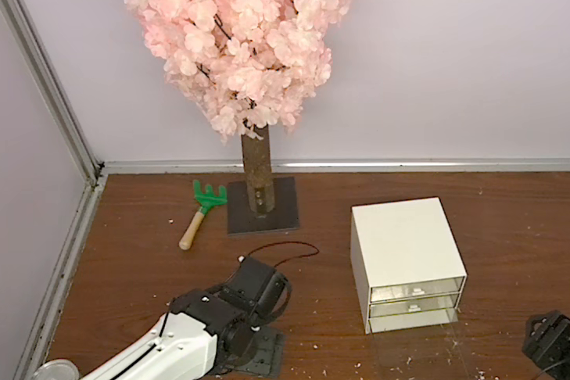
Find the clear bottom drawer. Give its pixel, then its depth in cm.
(413, 367), 93.9 cm
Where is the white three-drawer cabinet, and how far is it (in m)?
(408, 265), 0.900 m
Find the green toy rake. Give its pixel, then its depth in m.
(206, 198), 1.179 m
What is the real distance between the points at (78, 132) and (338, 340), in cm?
69.9
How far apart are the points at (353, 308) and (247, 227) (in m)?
0.279
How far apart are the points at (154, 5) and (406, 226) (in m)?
0.507
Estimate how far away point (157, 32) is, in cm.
77.2
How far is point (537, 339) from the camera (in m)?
0.671
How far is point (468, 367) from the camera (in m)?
0.934
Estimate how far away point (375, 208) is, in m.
0.963
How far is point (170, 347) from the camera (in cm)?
55.6
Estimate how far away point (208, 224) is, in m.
1.140
